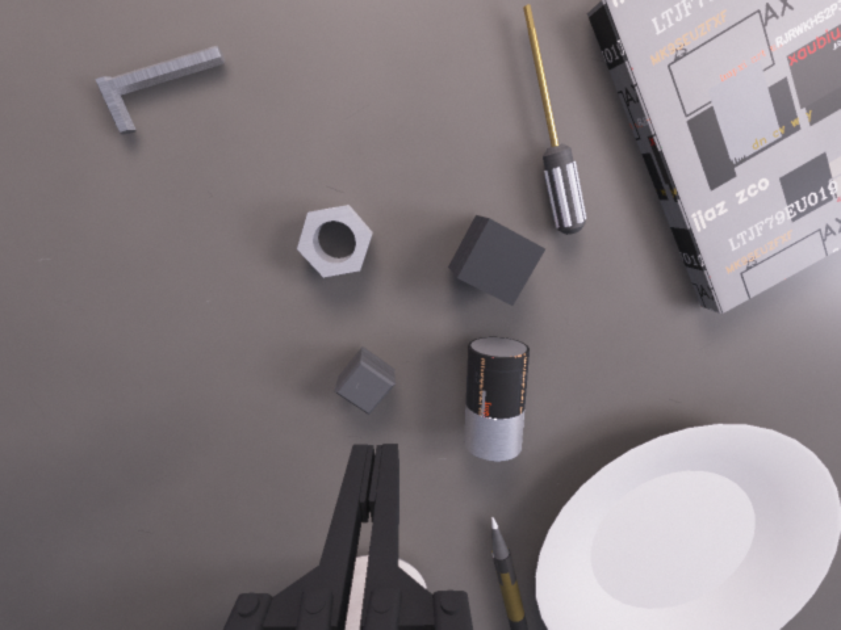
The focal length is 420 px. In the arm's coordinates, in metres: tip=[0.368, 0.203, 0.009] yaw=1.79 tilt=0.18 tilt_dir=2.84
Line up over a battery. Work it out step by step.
Battery: at (496, 397)
Where the gripper would land: (380, 348)
Error right in the image ≈ 0.060 m
Error up in the image ≈ -0.019 m
Image right, in the arm's axes = (cos(yaw), sin(yaw)) = (cos(1.79), sin(1.79)) = (-0.217, 0.976)
Image up, in the arm's axes = (-sin(yaw), cos(yaw)) = (-0.976, -0.217)
Move = error right × image right + error up × image up = 0.060 × (-0.217, 0.976) + (-0.019) × (-0.976, -0.217) = (0.006, 0.063) m
Target = tip + move = (0.368, 0.203) + (0.006, 0.063) = (0.374, 0.266) m
Distance to move = √(0.006² + 0.063²) = 0.063 m
Lined up before moving (within 0.02 m)? 0.063 ≥ 0.02, so no
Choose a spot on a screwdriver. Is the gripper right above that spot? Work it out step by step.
Screwdriver: at (557, 156)
Where the gripper would land: (380, 348)
Error right in the image ≈ 0.093 m
Error up in the image ≈ 0.100 m
Image right, in the arm's axes = (cos(yaw), sin(yaw)) = (cos(1.79), sin(1.79)) = (-0.217, 0.976)
Image up, in the arm's axes = (-sin(yaw), cos(yaw)) = (-0.976, -0.217)
Move = error right × image right + error up × image up = 0.093 × (-0.217, 0.976) + 0.100 × (-0.976, -0.217) = (-0.118, 0.069) m
Target = tip + move = (0.368, 0.203) + (-0.118, 0.069) = (0.250, 0.272) m
Distance to move = √((-0.118)² + 0.069²) = 0.137 m
Lined up (within 0.02 m)? 0.137 ≥ 0.02, so no
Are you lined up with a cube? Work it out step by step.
Cube: at (365, 381)
Where the gripper would land: (380, 348)
Error right in the image ≈ -0.007 m
Error up in the image ≈ -0.009 m
Image right, in the arm's axes = (cos(yaw), sin(yaw)) = (cos(1.79), sin(1.79)) = (-0.217, 0.976)
Image up, in the arm's axes = (-sin(yaw), cos(yaw)) = (-0.976, -0.217)
Move = error right × image right + error up × image up = -0.007 × (-0.217, 0.976) + (-0.009) × (-0.976, -0.217) = (0.010, -0.005) m
Target = tip + move = (0.368, 0.203) + (0.010, -0.005) = (0.378, 0.198) m
Distance to move = √(0.010² + (-0.005)²) = 0.011 m
Lined up (within 0.02 m)? 0.011 < 0.02, so yes
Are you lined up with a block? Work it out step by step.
Block: at (496, 259)
Where the gripper would land: (380, 348)
Error right in the image ≈ 0.059 m
Error up in the image ≈ 0.053 m
Image right, in the arm's axes = (cos(yaw), sin(yaw)) = (cos(1.79), sin(1.79)) = (-0.217, 0.976)
Image up, in the arm's axes = (-sin(yaw), cos(yaw)) = (-0.976, -0.217)
Move = error right × image right + error up × image up = 0.059 × (-0.217, 0.976) + 0.053 × (-0.976, -0.217) = (-0.065, 0.046) m
Target = tip + move = (0.368, 0.203) + (-0.065, 0.046) = (0.303, 0.249) m
Distance to move = √((-0.065)² + 0.046²) = 0.080 m
Lined up (within 0.02 m)? 0.080 ≥ 0.02, so no
